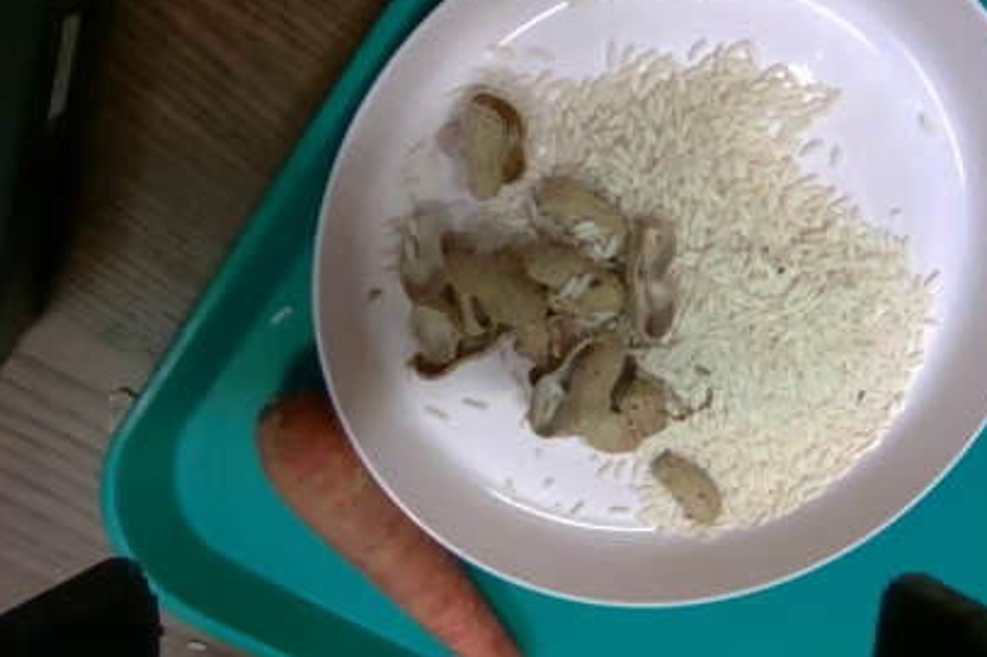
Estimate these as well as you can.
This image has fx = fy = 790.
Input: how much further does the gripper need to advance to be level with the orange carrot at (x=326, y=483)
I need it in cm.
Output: 9.0 centimeters
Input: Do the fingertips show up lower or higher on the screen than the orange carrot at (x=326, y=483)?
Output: lower
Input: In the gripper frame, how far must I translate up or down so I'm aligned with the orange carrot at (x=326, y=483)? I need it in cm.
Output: down by 5.2 centimeters
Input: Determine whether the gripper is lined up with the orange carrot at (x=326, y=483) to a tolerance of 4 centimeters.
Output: no
